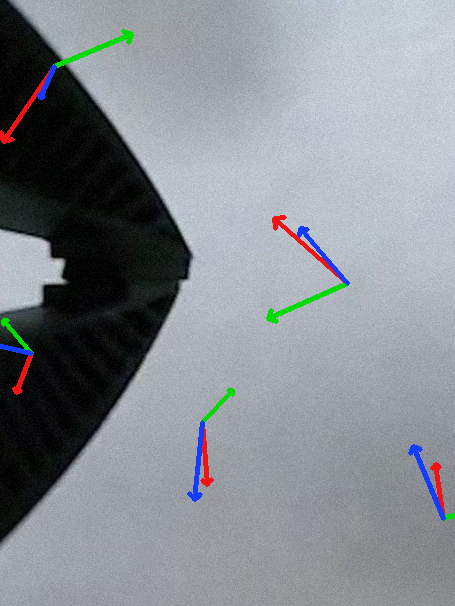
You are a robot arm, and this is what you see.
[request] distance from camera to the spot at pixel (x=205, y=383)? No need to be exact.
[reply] 171 mm
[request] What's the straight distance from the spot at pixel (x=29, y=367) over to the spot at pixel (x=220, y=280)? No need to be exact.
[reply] 74 mm
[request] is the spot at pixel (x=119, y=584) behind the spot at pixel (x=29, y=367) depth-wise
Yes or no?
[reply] Yes
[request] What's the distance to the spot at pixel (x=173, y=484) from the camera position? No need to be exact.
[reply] 172 mm
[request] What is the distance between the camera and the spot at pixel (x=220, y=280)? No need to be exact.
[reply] 171 mm
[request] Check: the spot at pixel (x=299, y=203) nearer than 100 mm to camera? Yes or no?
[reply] No
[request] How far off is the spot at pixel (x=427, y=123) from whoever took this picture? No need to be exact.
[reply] 169 mm
